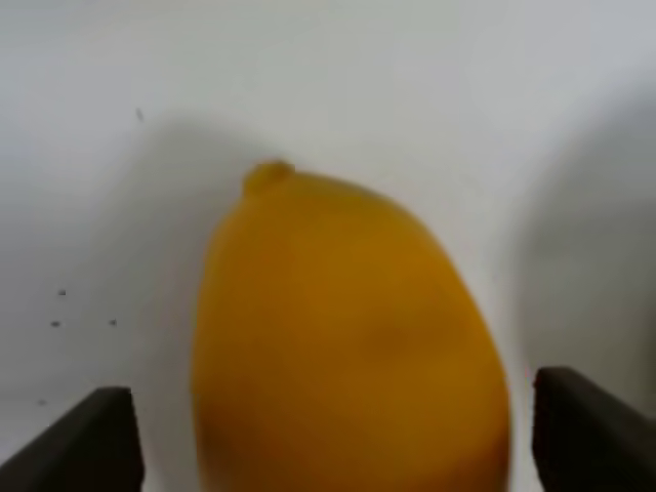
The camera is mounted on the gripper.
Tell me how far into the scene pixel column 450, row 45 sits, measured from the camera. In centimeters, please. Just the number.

13.9

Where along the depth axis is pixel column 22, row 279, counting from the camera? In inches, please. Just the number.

5.1

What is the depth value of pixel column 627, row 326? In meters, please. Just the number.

0.148

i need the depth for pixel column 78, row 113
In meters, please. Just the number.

0.131

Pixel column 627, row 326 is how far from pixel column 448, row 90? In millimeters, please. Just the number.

70

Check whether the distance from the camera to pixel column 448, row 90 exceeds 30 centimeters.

No

